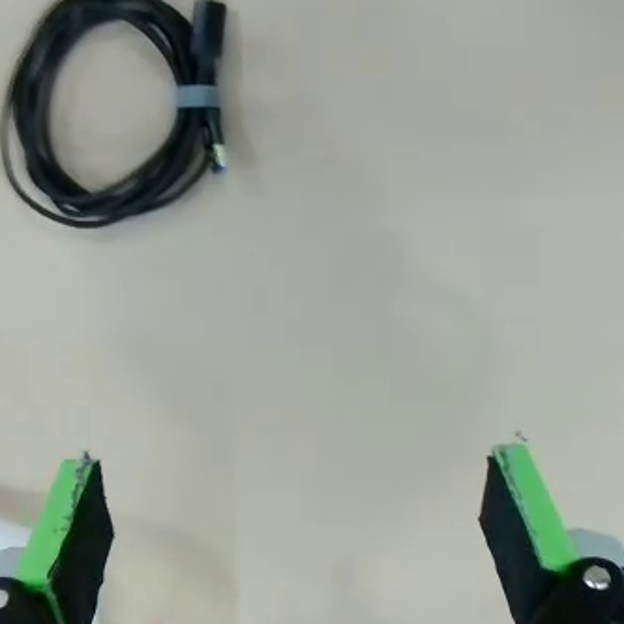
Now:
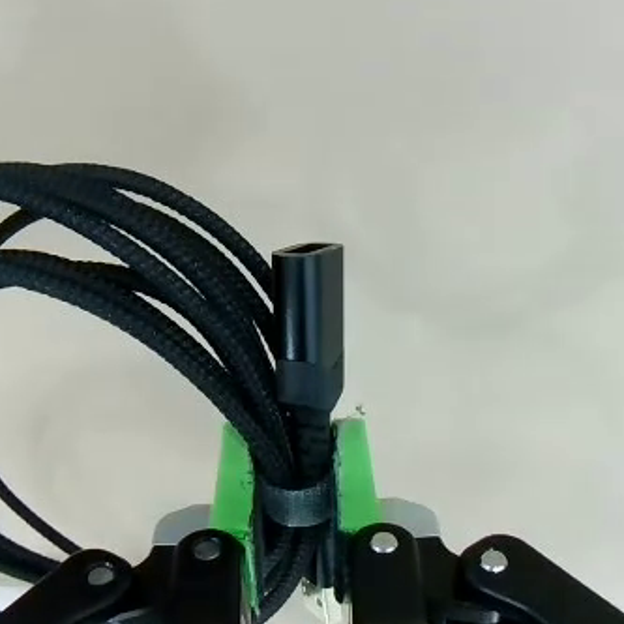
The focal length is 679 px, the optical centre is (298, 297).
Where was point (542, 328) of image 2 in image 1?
[401, 353]
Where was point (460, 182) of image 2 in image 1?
[347, 220]
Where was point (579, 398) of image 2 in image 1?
[430, 423]
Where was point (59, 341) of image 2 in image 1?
[42, 295]
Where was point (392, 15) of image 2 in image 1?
[315, 86]
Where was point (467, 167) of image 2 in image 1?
[354, 209]
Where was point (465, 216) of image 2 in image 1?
[348, 248]
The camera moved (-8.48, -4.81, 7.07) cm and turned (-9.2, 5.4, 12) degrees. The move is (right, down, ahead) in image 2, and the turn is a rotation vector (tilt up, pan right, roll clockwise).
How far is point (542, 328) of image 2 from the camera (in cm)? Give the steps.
Same point in image 1: (401, 353)
Lens distortion: too large to triangulate
Depth ≈ 27.7 cm
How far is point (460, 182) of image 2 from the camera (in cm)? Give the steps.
Same point in image 1: (347, 220)
Lens distortion: small
With the camera's turn undone = (347, 220) rotated by (9.2, -5.4, -12) degrees = (255, 105)
Shift in x = 255 − 460 = -205 px
Pixels from centre = 255 − 298 = -43 px
Depth = (focal length × move right − pixels from centre × move ahead) / shift = (679 × (-8.48) − (-43) × 7.07) / (-205) = (-5757.92 − (-304.01)) / (-205) = -5453.91 / (-205) = 26.6 cm
